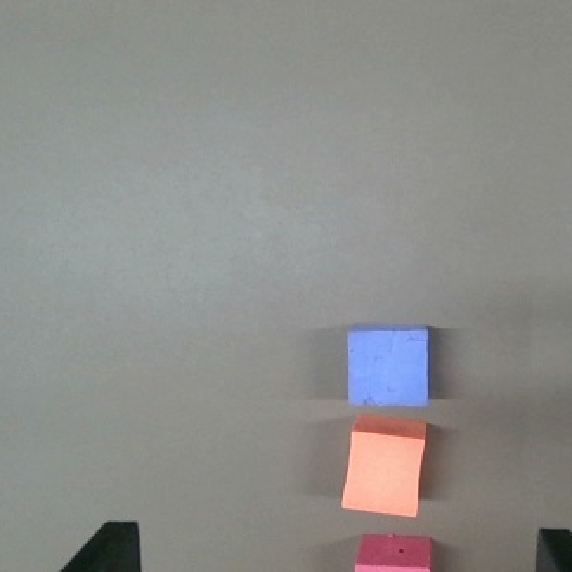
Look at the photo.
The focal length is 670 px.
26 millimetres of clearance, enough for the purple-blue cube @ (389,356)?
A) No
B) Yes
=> A
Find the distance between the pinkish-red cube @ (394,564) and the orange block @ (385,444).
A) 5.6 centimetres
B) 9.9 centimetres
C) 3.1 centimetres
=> B
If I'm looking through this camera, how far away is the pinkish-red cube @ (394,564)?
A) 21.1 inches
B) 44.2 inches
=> A
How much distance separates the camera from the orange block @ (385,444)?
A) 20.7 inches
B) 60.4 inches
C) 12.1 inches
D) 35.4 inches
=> A
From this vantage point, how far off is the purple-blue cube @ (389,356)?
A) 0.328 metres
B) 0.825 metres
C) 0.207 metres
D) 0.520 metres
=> D
